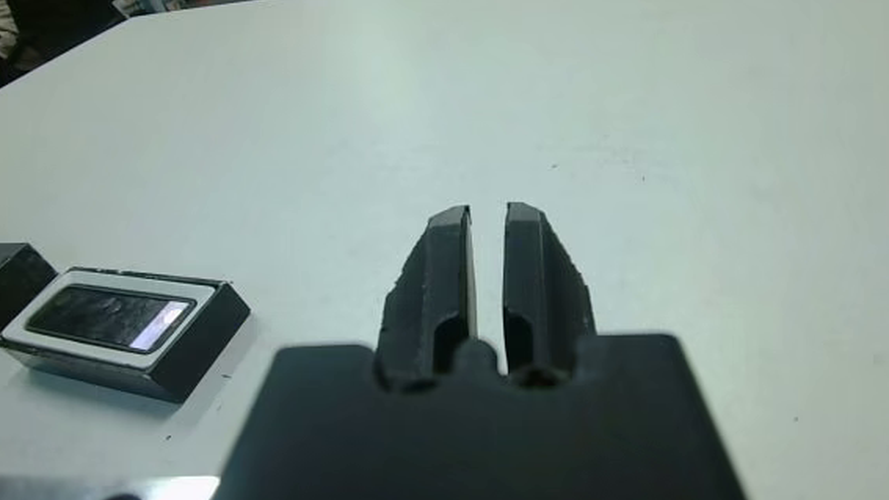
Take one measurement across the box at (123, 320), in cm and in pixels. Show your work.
True size: about 5.3 cm
Edge pixels: (108, 386), (135, 273)
Size in pixels = sqrt((135 - 108)^2 + (386 - 273)^2) = 116 px
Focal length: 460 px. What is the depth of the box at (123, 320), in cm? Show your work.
Distance from the camera = focal length * true size / size in pixels = 460 * 5.3 / 116 = 21.0 cm
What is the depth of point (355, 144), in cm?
32.3
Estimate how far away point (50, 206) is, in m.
0.348
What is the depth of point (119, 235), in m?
0.296
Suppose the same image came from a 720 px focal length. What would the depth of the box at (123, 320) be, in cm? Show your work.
Distance from the camera = focal length * true size / size in pixels = 720 * 5.3 / 116 = 32.9 cm
